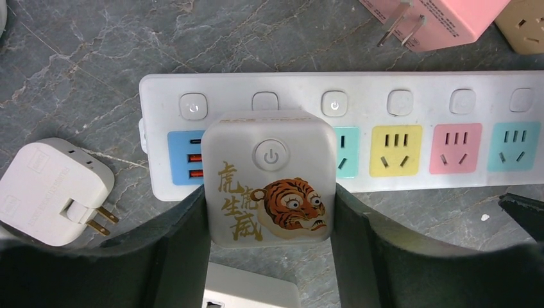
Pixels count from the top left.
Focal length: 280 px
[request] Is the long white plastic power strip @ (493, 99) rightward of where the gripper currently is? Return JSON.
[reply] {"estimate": true}
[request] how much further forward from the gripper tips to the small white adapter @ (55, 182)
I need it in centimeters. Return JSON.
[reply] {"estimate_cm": 2.0}
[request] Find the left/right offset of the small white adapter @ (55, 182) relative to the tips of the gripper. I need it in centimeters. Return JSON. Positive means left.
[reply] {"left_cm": 14.2}
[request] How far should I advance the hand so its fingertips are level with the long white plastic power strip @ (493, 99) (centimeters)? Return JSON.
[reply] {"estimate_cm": 5.8}
